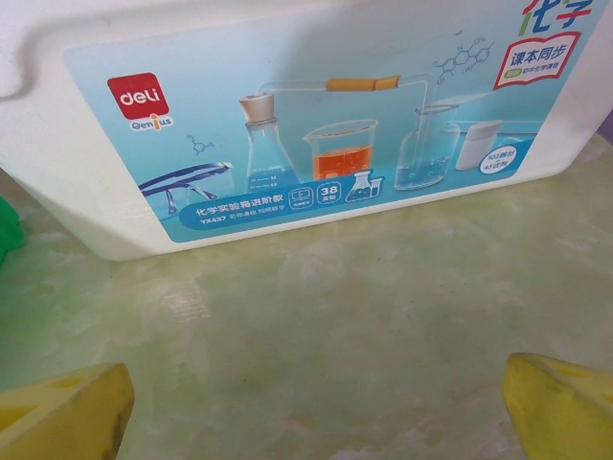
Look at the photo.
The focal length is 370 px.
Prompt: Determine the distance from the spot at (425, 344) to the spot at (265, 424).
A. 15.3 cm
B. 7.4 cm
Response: B

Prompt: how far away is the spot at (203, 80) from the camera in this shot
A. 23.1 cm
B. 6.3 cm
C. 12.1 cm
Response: C

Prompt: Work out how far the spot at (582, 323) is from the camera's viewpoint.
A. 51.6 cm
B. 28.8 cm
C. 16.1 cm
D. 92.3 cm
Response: C

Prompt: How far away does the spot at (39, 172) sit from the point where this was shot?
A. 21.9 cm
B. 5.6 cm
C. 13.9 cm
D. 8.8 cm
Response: C

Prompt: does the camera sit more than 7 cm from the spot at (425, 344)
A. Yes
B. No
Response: A

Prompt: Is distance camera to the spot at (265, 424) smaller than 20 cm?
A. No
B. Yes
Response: B

